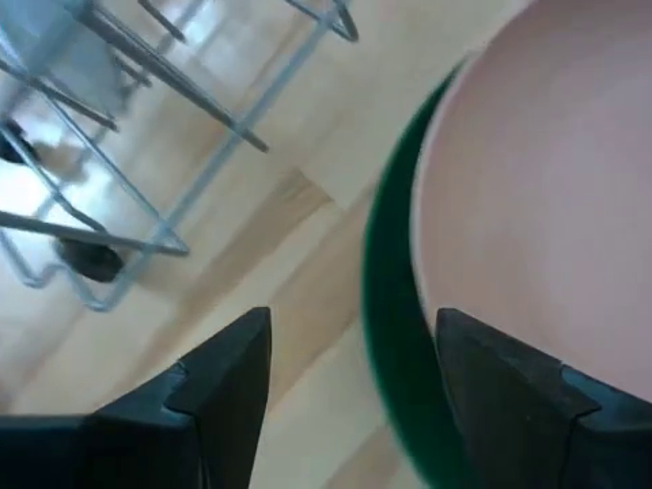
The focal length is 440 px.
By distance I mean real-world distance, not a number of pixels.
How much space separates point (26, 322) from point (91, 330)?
0.063 meters

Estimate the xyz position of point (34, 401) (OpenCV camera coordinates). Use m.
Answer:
(-0.200, 0.108, 0.293)

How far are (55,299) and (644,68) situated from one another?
0.349 metres

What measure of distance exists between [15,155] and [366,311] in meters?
0.312

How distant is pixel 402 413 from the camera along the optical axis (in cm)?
17.7

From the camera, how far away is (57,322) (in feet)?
0.972

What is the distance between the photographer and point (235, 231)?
0.852 ft

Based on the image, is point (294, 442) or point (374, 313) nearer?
point (374, 313)

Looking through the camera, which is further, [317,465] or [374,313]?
[317,465]

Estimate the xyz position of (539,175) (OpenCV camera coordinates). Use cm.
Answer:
(8.1, -2.6, 16.8)

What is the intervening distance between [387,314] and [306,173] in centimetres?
10.1

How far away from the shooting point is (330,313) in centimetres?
23.2

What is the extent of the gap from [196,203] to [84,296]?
0.104m

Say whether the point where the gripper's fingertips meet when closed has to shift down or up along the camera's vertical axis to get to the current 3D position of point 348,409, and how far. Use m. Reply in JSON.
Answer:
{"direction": "down", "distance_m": 0.063}

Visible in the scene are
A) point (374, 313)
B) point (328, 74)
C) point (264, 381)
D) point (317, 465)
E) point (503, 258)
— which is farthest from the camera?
point (328, 74)

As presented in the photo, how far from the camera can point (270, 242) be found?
25.0cm

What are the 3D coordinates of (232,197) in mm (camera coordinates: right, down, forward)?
(-56, -28, 264)

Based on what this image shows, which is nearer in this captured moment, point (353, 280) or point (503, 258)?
point (503, 258)

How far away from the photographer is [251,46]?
0.907ft

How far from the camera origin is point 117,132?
30.3 cm

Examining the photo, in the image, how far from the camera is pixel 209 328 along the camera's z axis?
0.837 ft

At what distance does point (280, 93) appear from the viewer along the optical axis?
0.865 feet

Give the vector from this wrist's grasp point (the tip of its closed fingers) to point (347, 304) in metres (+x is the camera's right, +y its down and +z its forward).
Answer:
(0.003, 0.011, 0.120)

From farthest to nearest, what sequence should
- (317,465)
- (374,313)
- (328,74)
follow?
(328,74), (317,465), (374,313)

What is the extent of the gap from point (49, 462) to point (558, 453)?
0.063 m

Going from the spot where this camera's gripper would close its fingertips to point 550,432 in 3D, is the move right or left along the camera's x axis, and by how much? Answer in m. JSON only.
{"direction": "right", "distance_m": 0.025}

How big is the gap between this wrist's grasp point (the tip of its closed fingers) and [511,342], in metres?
0.038
